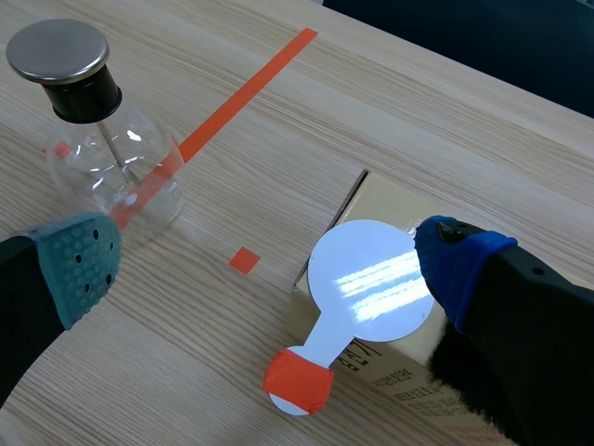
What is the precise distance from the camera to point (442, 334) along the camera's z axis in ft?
0.598

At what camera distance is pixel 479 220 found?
1.149 feet

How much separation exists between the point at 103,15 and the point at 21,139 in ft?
0.744

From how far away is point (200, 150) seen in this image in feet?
1.202

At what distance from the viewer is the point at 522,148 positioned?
40.7 centimetres

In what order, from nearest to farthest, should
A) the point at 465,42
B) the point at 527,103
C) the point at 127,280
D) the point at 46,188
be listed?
the point at 127,280 → the point at 46,188 → the point at 527,103 → the point at 465,42

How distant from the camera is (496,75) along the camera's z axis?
492mm

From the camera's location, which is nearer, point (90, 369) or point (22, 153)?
point (90, 369)

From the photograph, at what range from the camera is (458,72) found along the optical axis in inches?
18.49

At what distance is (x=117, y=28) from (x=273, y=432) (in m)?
0.497

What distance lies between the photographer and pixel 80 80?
19.6cm

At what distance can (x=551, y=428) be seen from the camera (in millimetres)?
66

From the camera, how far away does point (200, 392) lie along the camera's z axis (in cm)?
25.3

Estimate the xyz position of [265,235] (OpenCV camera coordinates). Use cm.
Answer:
(-3.2, 1.3, 32.2)

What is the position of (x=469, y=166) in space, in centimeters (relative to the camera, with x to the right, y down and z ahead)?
(17.8, -5.8, 38.5)

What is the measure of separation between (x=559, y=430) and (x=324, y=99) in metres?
0.399

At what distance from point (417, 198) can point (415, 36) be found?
400 mm

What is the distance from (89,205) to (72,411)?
0.460 feet

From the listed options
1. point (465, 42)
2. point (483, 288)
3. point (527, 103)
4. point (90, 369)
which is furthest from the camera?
point (465, 42)

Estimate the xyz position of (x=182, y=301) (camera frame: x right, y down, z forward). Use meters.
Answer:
(-0.095, 0.063, 0.285)

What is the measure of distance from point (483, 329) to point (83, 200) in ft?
0.871

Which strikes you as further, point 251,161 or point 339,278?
point 251,161

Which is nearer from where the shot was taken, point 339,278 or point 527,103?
point 339,278
